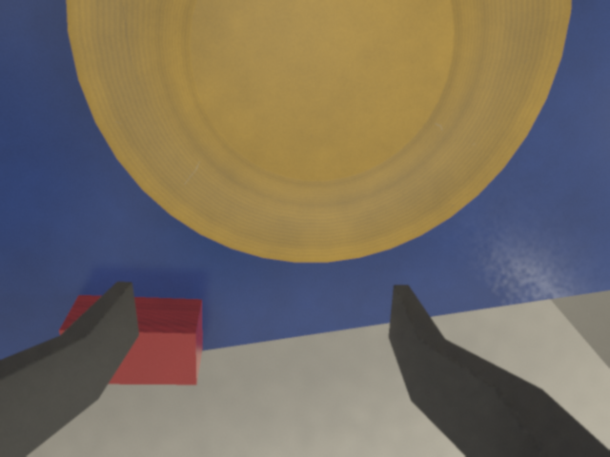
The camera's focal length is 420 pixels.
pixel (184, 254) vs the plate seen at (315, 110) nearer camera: The plate seen at (315, 110).
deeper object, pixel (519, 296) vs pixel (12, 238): Pixel (519, 296).
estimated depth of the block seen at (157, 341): 9 in.
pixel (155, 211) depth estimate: 9 in.
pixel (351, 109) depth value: 8 in.
